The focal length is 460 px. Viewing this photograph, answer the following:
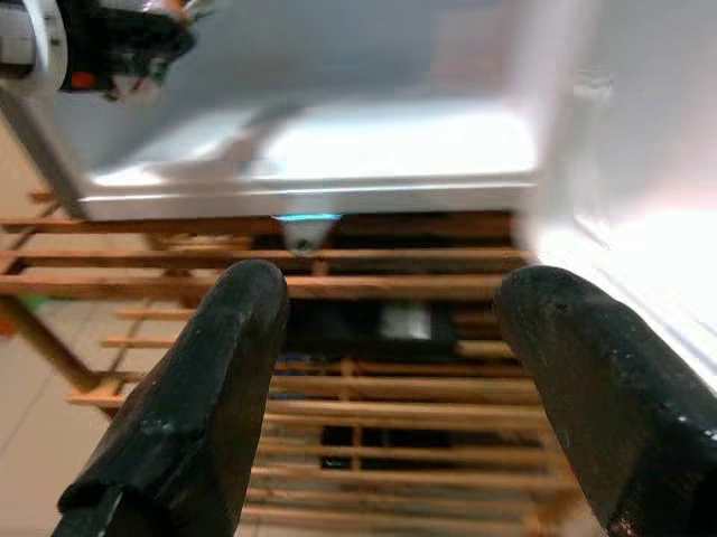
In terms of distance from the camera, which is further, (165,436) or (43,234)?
(43,234)

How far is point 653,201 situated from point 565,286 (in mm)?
152

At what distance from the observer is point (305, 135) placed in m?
0.374

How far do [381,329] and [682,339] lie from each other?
31.7 cm

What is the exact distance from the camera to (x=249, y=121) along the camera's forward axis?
0.398 m

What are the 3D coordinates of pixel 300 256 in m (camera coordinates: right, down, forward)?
(-0.046, -0.005, 0.332)

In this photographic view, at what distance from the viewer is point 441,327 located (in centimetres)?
45.8

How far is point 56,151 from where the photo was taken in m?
0.332

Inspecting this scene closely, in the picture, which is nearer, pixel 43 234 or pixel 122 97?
pixel 122 97

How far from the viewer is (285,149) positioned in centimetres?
36.1

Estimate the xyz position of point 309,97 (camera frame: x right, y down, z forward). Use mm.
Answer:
(-50, -155, 421)

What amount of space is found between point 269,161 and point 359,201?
3.12 inches

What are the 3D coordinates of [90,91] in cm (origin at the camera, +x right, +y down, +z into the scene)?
(-15.7, -9.9, 25.6)

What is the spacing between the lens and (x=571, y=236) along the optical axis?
20.5 centimetres

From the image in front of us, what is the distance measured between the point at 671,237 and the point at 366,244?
0.209 metres

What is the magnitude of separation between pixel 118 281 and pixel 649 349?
351 millimetres

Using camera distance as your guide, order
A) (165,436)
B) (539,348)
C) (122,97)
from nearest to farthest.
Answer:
(165,436), (539,348), (122,97)

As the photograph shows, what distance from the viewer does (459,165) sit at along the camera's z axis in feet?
1.058

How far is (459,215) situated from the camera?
1.121 ft

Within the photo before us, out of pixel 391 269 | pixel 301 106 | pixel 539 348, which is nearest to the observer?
pixel 539 348

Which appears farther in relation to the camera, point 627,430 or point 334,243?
point 334,243

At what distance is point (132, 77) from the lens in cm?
26.6

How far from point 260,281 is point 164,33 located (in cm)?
24.3
